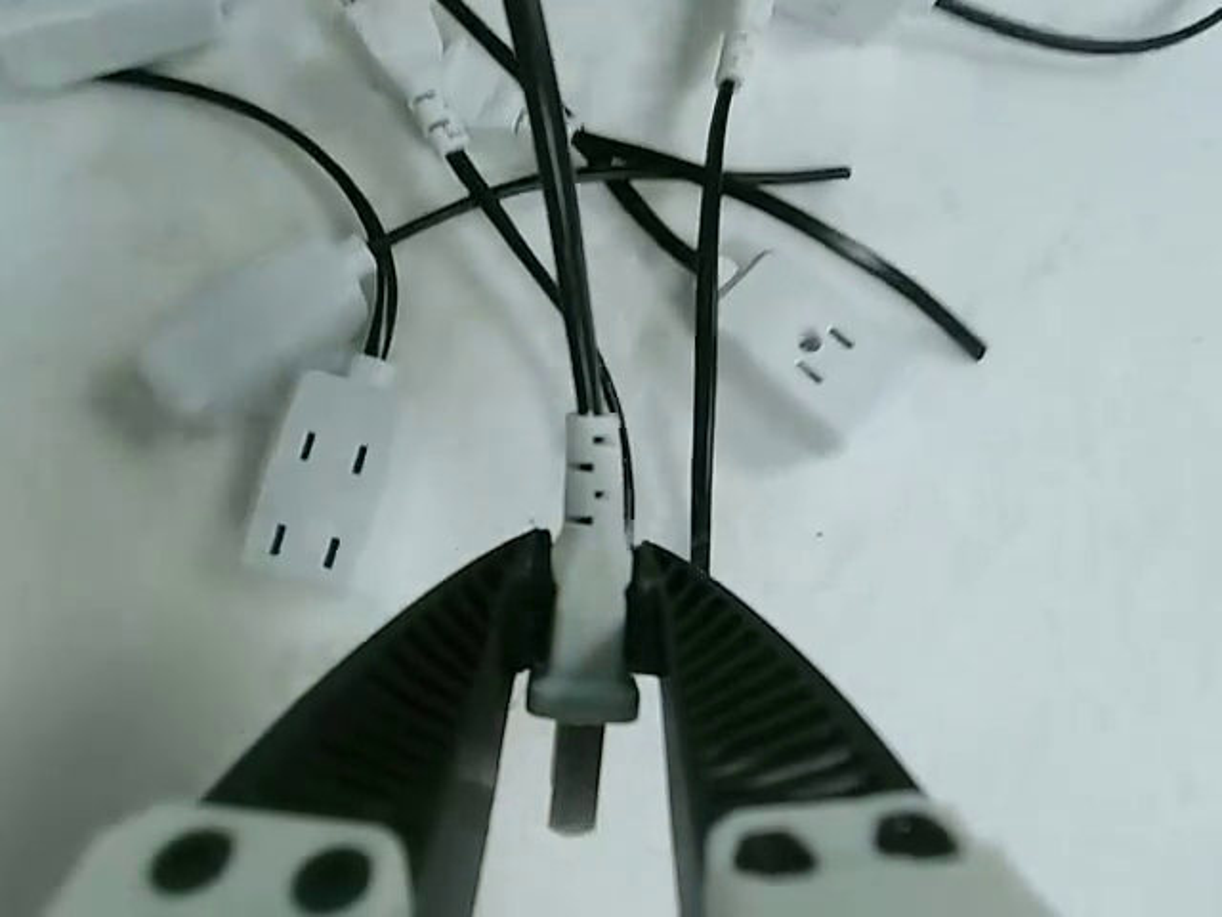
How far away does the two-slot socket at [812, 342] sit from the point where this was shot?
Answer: ~8.3 inches
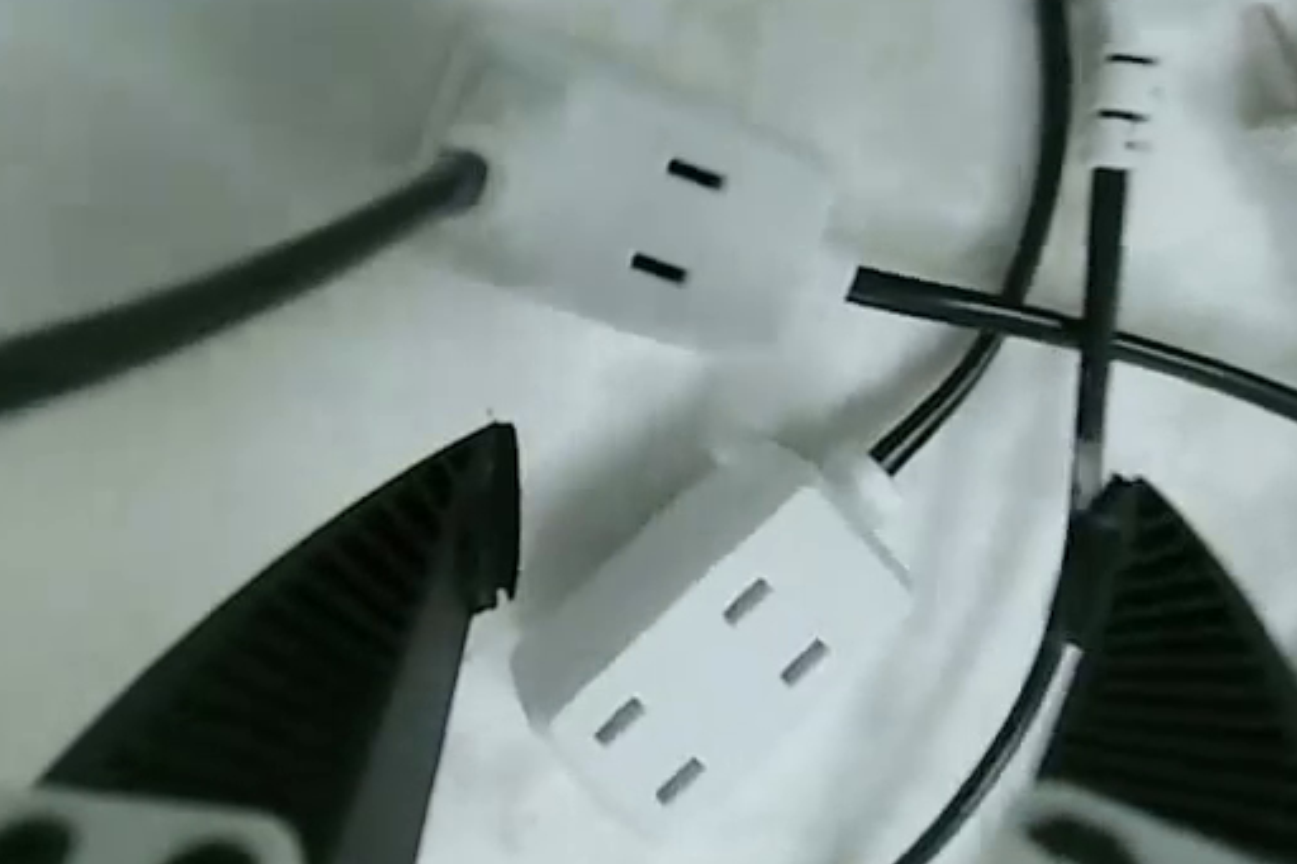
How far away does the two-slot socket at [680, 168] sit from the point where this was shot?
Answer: ~5.7 inches
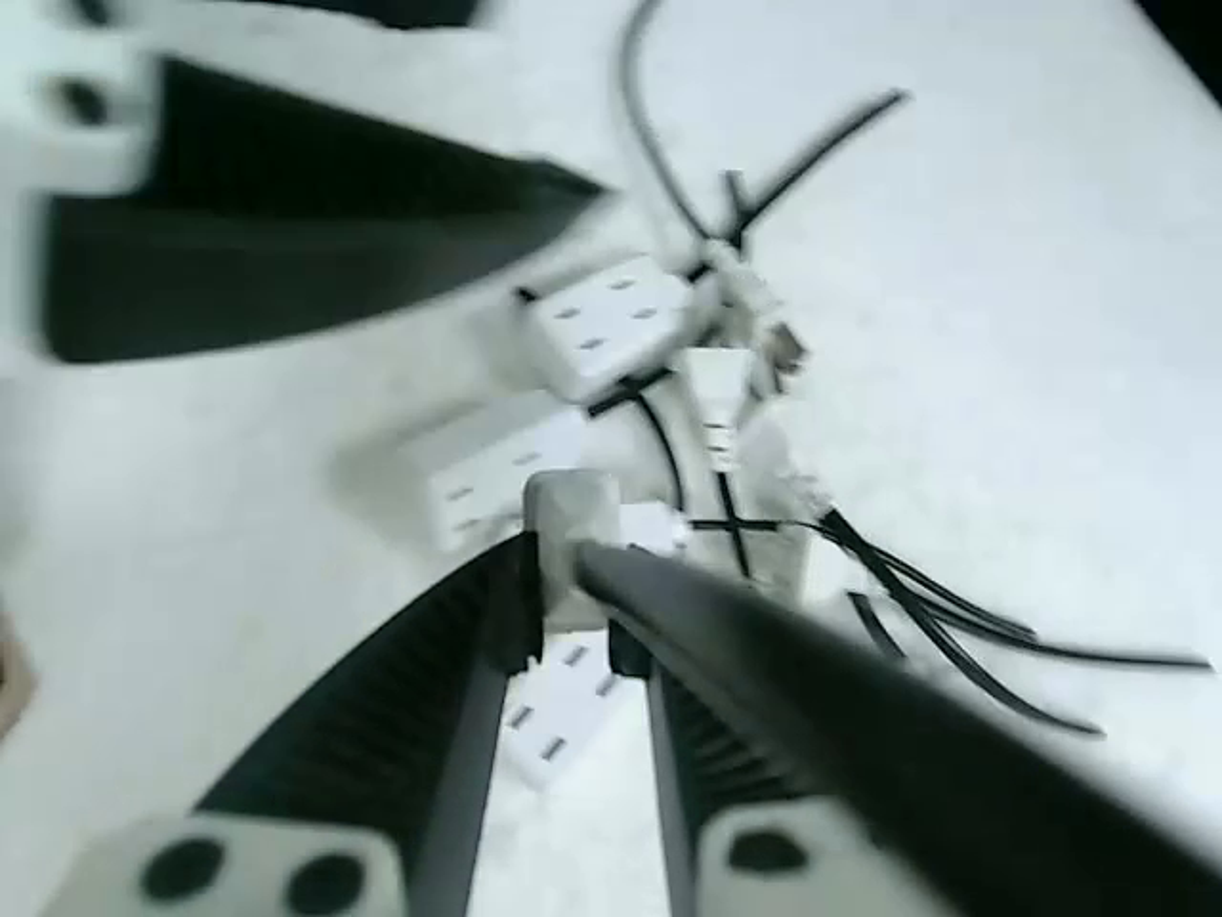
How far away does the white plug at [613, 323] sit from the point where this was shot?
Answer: ~10.7 inches
